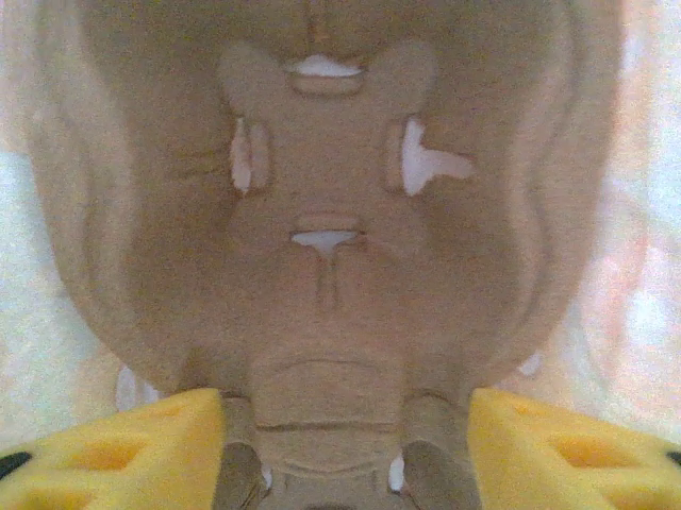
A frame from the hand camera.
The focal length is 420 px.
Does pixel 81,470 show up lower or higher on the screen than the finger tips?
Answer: lower
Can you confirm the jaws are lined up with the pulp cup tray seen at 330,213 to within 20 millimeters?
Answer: no
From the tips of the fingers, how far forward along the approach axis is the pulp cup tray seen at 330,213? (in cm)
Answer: about 3.3 centimeters
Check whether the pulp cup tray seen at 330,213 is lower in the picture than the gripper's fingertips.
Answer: no
